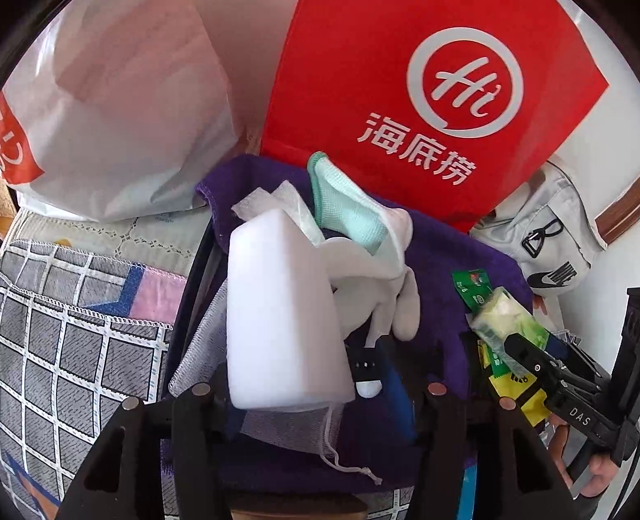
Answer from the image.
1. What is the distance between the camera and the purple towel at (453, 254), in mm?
Estimated at 233 mm.
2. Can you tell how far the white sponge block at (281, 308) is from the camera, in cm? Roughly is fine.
Its depth is about 8 cm.
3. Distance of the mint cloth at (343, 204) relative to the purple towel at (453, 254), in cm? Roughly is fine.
roughly 15 cm
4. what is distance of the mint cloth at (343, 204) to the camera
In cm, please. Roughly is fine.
The depth is 16 cm.
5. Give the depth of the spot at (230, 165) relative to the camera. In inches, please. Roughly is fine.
Around 6 in.
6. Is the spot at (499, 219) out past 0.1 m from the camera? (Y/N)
Y
